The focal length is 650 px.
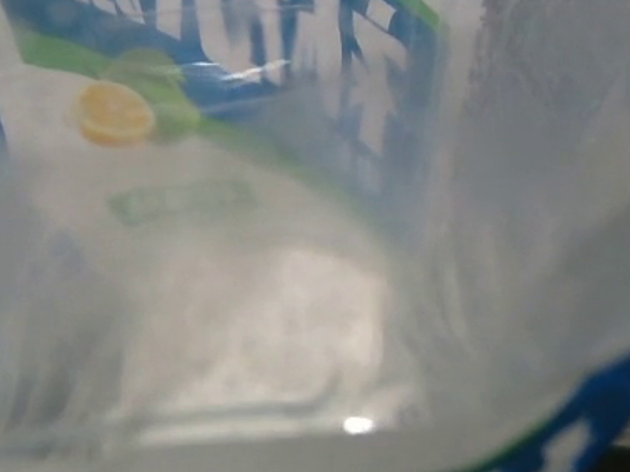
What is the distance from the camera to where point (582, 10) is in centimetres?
44.0

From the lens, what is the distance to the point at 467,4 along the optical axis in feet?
1.41

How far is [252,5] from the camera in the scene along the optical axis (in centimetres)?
41.9

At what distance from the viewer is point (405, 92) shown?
0.41 metres

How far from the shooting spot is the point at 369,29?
1.389 feet

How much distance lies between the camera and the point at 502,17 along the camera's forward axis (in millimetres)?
429
